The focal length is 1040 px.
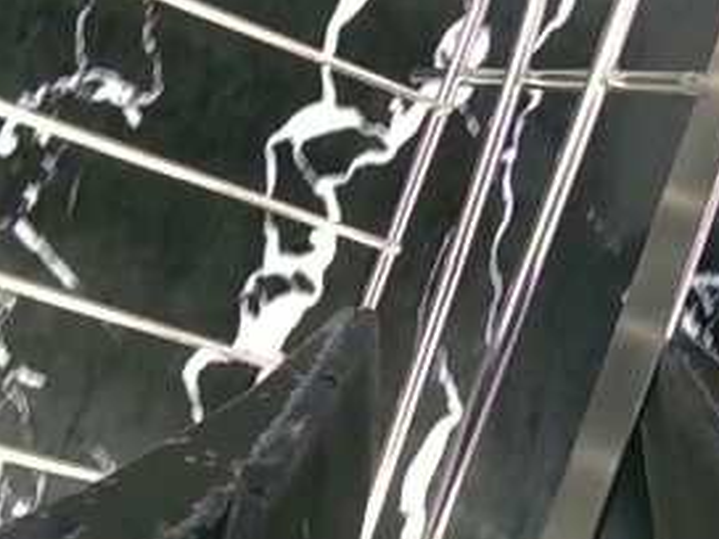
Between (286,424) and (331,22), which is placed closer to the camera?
(286,424)

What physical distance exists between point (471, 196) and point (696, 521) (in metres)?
0.142

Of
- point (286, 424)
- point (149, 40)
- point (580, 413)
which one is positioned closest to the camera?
point (286, 424)

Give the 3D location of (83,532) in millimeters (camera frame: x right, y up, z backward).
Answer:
(-20, -19, -81)

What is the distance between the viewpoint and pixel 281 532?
100mm

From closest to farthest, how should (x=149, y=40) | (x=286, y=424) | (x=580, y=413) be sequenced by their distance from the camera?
(x=286, y=424) → (x=149, y=40) → (x=580, y=413)

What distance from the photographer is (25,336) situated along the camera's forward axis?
0.226 m

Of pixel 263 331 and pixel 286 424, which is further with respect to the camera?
pixel 263 331

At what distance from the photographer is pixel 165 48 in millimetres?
223

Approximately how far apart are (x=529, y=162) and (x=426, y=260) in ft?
0.109

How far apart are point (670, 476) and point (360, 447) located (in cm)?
4.3

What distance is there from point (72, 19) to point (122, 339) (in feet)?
0.220

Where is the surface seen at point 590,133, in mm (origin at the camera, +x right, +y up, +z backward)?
(55, 32, -239)

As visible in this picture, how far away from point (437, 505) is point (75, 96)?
0.120m

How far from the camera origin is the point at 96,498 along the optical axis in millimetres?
91

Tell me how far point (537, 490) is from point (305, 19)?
4.83 inches

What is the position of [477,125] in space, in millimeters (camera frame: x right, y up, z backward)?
(27, 33, -235)

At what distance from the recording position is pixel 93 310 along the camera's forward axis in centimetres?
22.8

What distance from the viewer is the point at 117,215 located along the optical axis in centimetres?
22.6

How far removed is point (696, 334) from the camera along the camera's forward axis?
0.251 meters

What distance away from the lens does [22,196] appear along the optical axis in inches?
8.75

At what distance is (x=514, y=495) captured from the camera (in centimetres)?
24.9
